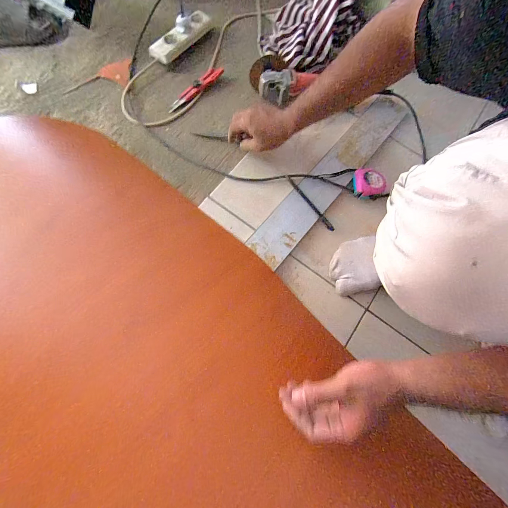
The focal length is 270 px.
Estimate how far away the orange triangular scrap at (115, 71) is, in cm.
68.1
